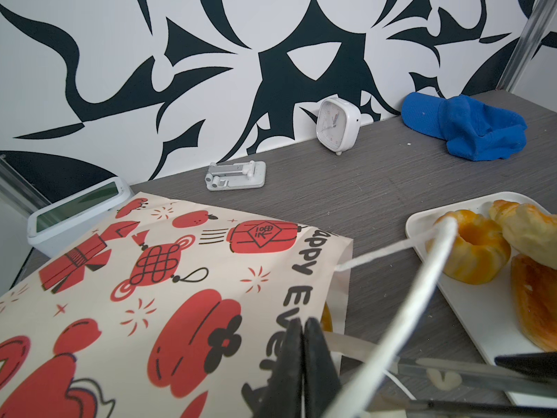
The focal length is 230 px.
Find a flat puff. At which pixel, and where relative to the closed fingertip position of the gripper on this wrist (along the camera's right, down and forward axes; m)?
[555, 314], offset (0.283, 0.058, 0.124)

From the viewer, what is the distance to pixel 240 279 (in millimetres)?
152

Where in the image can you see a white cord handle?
[429, 275]

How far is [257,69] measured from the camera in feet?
1.490

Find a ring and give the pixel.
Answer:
(476,249)

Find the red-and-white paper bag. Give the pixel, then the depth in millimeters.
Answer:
(161, 275), 175 millimeters

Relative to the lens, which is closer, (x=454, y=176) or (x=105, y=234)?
(x=105, y=234)

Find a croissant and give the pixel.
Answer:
(555, 242)

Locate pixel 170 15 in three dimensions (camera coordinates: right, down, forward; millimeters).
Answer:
(-169, -286, 377)

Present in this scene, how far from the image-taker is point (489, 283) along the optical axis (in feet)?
0.904

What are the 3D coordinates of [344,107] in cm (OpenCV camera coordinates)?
(12.7, -18.0, 42.6)

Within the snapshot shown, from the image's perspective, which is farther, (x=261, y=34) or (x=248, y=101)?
(x=248, y=101)

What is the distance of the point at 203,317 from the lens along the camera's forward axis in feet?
0.455

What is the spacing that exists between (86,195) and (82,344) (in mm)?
352

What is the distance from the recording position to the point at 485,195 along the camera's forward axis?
0.347 metres

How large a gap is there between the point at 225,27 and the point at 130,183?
357 millimetres

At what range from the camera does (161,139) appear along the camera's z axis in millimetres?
497

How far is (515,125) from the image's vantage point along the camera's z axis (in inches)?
15.61

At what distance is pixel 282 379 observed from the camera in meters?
0.065

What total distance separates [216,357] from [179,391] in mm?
19

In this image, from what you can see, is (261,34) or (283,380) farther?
(261,34)

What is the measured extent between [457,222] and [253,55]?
1.412 ft
